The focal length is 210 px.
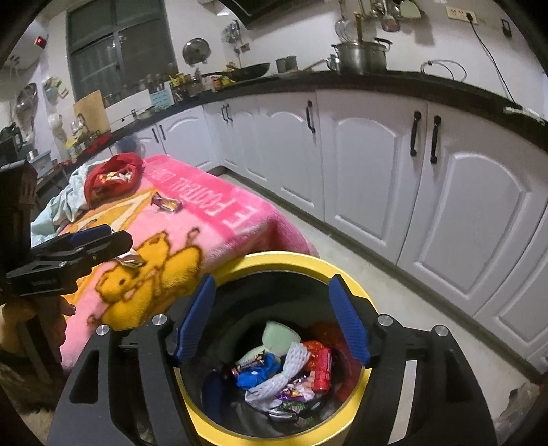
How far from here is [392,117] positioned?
1.465 feet

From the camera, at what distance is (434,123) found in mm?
344

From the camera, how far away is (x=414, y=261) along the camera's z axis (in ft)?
2.007

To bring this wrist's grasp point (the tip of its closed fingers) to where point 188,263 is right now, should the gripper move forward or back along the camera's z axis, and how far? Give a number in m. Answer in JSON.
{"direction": "forward", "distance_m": 0.131}

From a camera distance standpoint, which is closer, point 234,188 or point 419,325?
point 234,188

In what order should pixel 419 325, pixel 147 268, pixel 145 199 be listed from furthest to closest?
pixel 419 325 > pixel 145 199 > pixel 147 268

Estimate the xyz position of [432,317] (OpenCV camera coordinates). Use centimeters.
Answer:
(60.9, 35.1, 56.7)

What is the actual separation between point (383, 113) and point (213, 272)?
1.866 ft

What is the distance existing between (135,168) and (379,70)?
3.313 ft

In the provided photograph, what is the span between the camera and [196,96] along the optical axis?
1.663 metres

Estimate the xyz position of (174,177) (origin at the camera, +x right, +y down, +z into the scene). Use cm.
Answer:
(-26.5, -12.8, 51.6)

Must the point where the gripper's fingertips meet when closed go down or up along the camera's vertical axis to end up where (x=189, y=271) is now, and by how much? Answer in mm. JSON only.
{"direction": "down", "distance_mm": 25}

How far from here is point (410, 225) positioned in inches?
22.49

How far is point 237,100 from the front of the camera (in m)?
1.048

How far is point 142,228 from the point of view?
0.345 m

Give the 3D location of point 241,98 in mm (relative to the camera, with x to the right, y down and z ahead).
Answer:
(-165, -686, 993)

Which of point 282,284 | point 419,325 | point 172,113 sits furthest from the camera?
point 172,113

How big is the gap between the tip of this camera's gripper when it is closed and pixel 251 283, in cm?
20.2

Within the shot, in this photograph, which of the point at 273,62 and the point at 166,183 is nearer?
the point at 166,183

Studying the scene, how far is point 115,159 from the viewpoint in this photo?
1.638 feet

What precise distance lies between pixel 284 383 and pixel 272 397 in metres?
0.037

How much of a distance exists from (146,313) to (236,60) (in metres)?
2.229

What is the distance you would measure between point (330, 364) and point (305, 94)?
80.2 cm

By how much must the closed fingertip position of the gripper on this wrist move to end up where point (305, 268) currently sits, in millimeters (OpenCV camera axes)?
(45, 23, 154)

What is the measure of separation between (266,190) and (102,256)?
50.40 inches

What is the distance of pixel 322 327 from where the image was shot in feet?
1.129

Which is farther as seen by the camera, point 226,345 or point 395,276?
point 395,276
